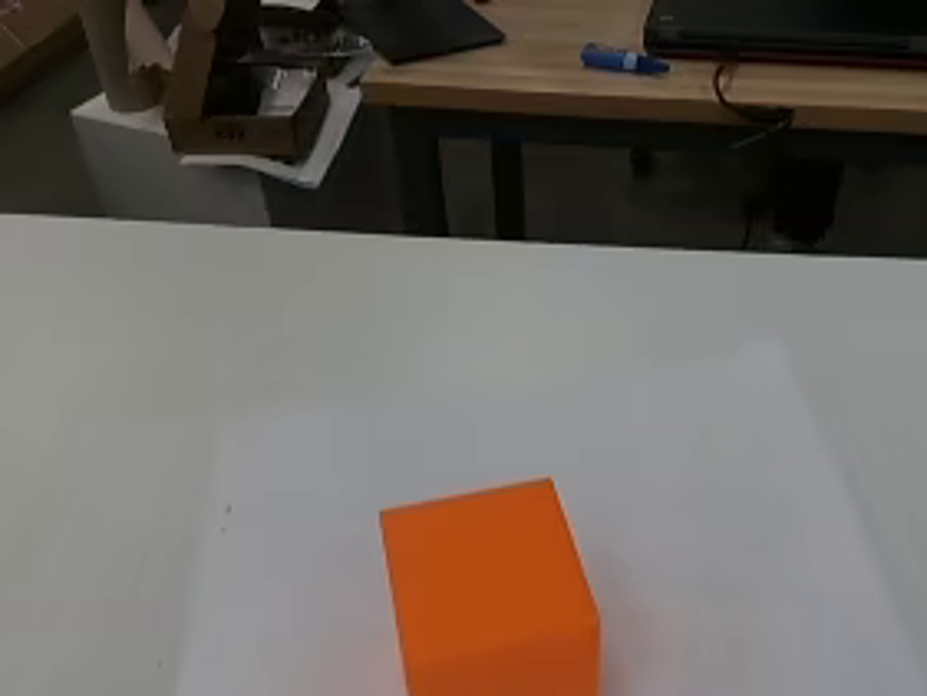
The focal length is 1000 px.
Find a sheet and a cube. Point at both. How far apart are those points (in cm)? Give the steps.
Sheet: at (743, 562), depth ≈ 53.6 cm
Cube: at (493, 618), depth ≈ 41.9 cm
Offset in the image plane ≈ 12.9 cm
Depth offset = 53.6 - 41.9 = 11.7 cm
Total distance = sqrt(offset in the image plane^2 + depth offset^2) = sqrt(12.9^2 + 11.7^2) = 17.4 cm
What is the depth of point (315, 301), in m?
0.719
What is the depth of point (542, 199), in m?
2.454
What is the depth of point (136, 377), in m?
0.664
